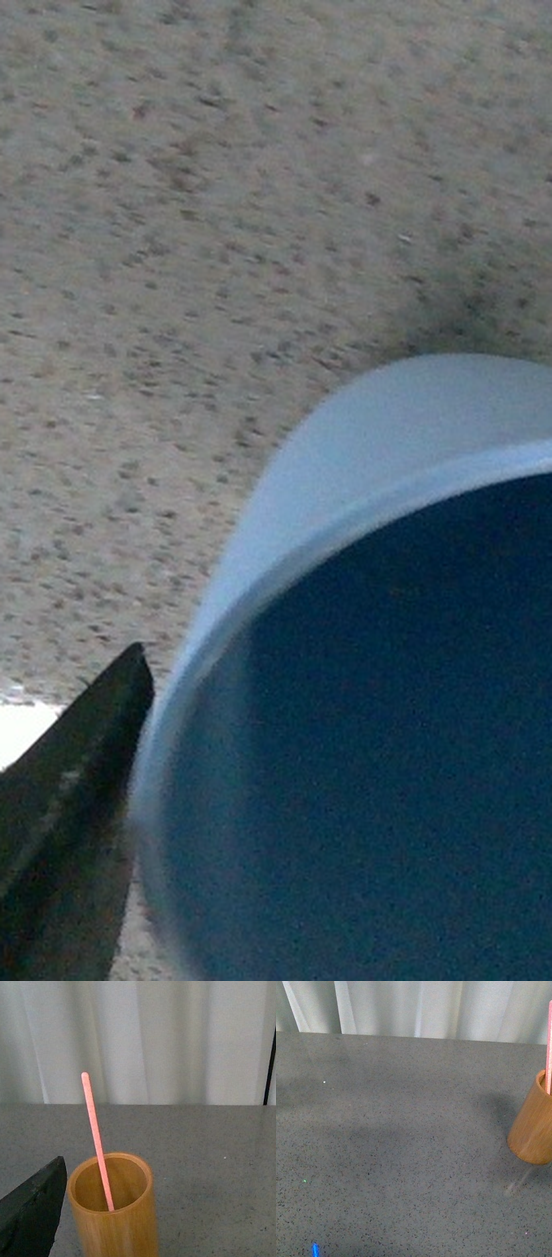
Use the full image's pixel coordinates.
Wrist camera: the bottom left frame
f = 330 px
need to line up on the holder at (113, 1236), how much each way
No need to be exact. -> 55 millimeters left, then 177 millimeters down
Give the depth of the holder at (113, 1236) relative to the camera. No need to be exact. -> 279 millimeters
